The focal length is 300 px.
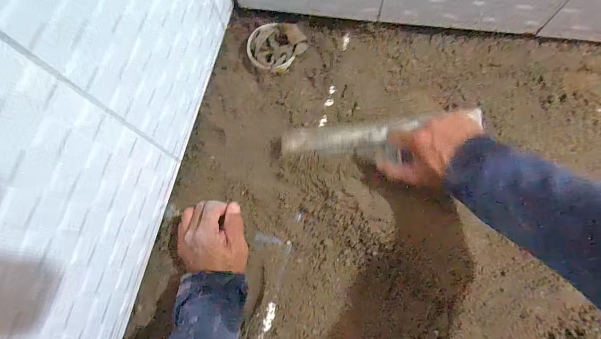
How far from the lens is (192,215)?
1.377 ft

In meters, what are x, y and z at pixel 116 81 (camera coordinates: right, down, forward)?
(-0.190, -0.090, 0.312)

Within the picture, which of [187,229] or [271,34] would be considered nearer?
[187,229]

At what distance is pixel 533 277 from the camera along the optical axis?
41.3 centimetres

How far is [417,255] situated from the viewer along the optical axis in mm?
417

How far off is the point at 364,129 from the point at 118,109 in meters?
0.32

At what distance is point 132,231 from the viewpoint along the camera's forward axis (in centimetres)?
37.7

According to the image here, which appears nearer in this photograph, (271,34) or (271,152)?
(271,152)

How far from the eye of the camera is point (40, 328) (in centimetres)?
27.1

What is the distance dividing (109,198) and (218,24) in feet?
1.12

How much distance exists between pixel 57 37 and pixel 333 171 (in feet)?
1.11

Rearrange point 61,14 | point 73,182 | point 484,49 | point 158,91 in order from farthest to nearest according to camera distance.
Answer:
point 484,49 > point 158,91 > point 73,182 > point 61,14

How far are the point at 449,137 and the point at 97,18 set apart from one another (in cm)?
39.1

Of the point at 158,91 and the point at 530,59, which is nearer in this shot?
the point at 158,91

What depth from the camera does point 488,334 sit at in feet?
1.30

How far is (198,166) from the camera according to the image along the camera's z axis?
48.3 cm

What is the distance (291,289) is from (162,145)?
0.878 ft

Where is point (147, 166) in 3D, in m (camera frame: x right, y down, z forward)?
(-0.196, -0.004, 0.386)

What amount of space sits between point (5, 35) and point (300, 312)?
0.41 m

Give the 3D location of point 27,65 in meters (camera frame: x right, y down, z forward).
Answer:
(-0.204, -0.077, 0.225)

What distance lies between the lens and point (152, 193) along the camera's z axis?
0.41 m

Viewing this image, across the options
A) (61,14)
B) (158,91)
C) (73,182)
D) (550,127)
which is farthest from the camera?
(550,127)

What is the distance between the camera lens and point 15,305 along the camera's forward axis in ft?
0.81
